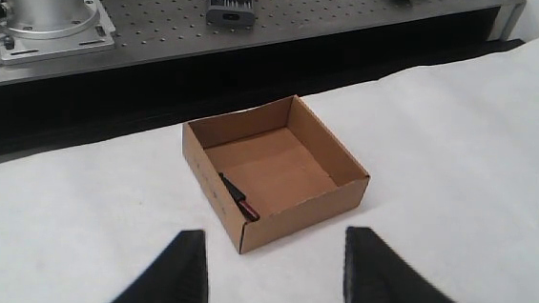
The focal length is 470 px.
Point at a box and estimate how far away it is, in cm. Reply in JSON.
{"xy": [214, 172], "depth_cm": 45.7}
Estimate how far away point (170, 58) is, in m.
0.58
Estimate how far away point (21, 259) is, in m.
0.42
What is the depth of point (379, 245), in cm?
10.5
